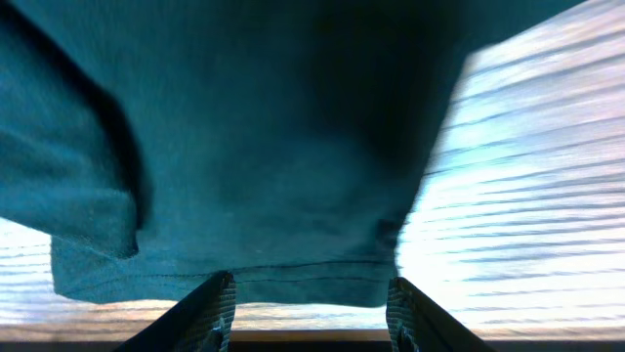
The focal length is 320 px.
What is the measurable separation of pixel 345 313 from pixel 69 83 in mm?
132

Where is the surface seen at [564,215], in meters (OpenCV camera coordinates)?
(0.080, 0.012, 0.100)

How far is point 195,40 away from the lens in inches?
3.03

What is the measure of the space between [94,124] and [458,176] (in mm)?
109

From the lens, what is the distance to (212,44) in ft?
0.253

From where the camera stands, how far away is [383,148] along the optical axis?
9.0 centimetres

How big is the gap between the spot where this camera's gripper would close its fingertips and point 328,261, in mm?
26

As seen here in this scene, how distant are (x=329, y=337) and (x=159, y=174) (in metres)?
0.112

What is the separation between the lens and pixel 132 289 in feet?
0.501

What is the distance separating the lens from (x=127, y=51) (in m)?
0.080

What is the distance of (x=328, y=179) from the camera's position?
0.096m

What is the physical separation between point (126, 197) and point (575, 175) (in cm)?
14.1

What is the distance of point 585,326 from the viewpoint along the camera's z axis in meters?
0.124

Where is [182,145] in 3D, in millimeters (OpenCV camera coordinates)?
(-40, -9, 95)

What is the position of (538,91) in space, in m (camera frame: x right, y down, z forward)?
(0.058, -0.022, 0.080)

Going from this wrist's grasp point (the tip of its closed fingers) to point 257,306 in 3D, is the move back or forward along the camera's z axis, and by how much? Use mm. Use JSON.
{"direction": "forward", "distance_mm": 52}

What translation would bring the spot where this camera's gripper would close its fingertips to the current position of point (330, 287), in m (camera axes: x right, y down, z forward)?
(0.008, 0.012, 0.035)

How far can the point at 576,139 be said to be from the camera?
0.086 m

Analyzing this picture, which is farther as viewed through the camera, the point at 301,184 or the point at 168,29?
the point at 301,184

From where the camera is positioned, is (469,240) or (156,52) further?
(469,240)

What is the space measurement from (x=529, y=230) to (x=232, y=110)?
0.103m

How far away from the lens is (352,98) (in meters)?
0.082

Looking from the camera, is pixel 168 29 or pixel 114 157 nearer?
pixel 168 29

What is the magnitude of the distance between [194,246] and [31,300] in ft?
0.453

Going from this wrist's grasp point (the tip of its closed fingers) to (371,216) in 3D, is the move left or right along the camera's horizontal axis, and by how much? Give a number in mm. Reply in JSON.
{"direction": "right", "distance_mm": 20}
